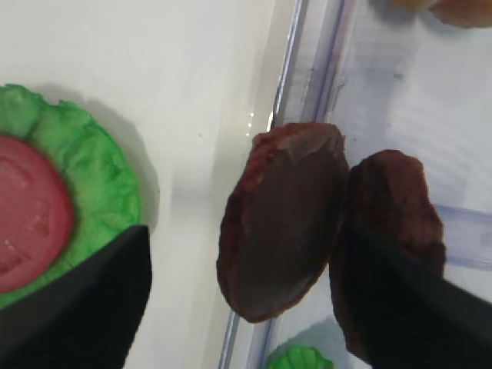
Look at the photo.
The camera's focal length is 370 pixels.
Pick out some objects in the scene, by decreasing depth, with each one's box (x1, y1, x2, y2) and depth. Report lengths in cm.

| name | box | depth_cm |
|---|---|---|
| clear plastic container | [226, 0, 492, 369] | 20.5 |
| green toy vegetable | [0, 85, 141, 308] | 18.9 |
| red toy tomato slice | [0, 135, 74, 293] | 18.2 |

